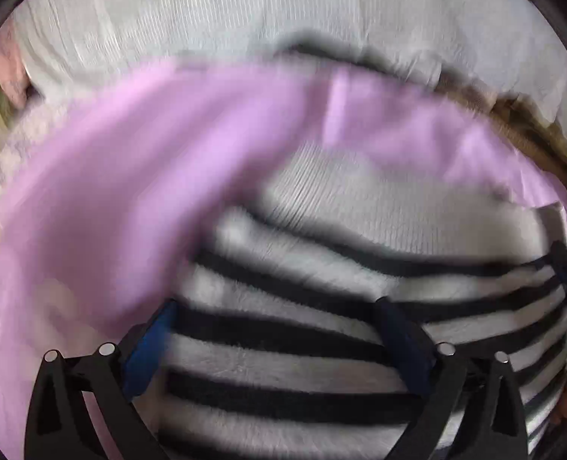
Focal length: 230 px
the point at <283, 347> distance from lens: 3 inches
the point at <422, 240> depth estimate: 5 inches
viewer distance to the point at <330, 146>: 7 inches
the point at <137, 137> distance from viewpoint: 6 inches
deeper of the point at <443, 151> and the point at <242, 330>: the point at <443, 151>
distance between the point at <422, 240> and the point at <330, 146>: 4 inches
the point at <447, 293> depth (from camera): 4 inches
